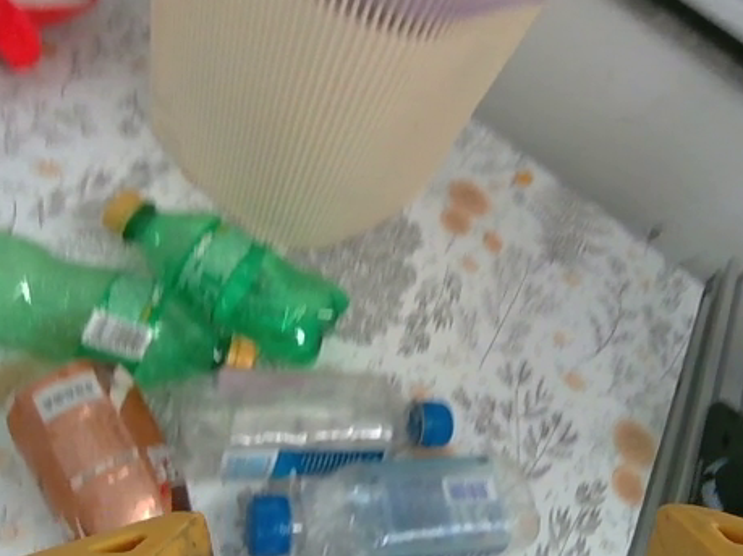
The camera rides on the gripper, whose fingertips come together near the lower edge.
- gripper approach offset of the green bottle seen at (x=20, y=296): 21.8 cm.
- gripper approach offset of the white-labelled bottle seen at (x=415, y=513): 19.0 cm.
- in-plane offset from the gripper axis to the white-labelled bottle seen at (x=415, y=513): Left 0.5 cm and down 17.5 cm.
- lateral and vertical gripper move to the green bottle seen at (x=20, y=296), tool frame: Left 20.5 cm and down 6.2 cm.
